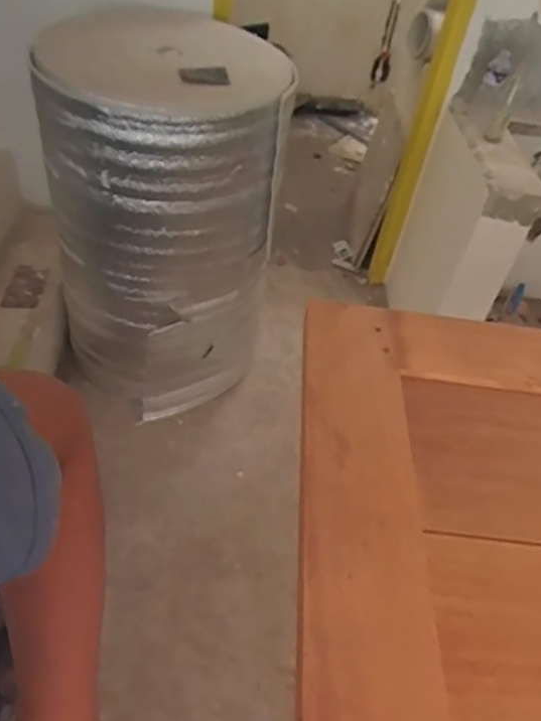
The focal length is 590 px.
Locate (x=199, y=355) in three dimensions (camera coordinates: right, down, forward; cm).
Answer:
(-21.2, -1.4, 176.2)

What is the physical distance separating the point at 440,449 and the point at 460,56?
132.2 cm

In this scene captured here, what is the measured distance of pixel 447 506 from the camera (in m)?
0.723

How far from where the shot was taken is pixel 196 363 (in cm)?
179.3

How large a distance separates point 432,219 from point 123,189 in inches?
38.12

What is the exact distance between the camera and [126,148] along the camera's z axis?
1227 millimetres

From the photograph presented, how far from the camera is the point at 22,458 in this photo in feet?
1.038

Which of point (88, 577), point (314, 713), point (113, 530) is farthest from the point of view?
point (113, 530)

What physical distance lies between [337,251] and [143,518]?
4.826ft

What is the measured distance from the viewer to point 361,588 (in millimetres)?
625

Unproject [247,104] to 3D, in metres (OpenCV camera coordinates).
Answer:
(-0.049, -0.544, 1.238)

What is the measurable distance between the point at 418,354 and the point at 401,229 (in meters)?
1.274

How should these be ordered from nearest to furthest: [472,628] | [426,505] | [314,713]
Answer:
[314,713]
[472,628]
[426,505]

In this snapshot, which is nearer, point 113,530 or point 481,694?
point 481,694

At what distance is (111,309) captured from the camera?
169.3 centimetres

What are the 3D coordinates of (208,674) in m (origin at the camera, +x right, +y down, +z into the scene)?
(-0.150, 0.753, 1.410)

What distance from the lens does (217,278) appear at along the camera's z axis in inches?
62.74

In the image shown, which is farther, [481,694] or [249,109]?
[249,109]

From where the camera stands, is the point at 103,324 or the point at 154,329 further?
the point at 103,324

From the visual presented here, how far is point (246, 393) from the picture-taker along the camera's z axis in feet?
6.540

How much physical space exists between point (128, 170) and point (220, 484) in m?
0.930

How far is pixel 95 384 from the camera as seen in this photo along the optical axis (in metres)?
2.019

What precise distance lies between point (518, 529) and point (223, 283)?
107.5 centimetres
